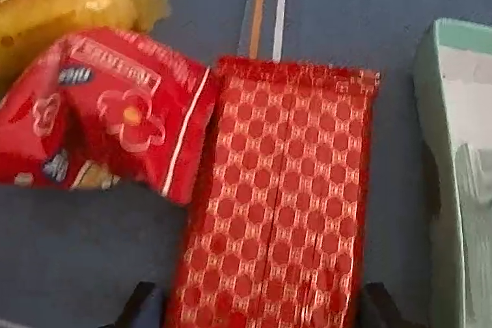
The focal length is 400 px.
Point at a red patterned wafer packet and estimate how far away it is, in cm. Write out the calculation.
Location: (269, 273)
Edges: (187, 231), (362, 249)
Span in the image = sqrt((362 - 187)^2 + (249 - 231)^2) = 176 px
Actual span ≈ 5.2 cm
Depth = focal length * actual span / span in the image = 400 * 5.2 / 176 = 11.8 cm
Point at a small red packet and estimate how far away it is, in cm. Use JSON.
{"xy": [110, 105], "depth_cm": 9.9}
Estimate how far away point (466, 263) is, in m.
0.113
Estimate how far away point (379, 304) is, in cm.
9.9
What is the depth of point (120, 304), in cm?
12.1
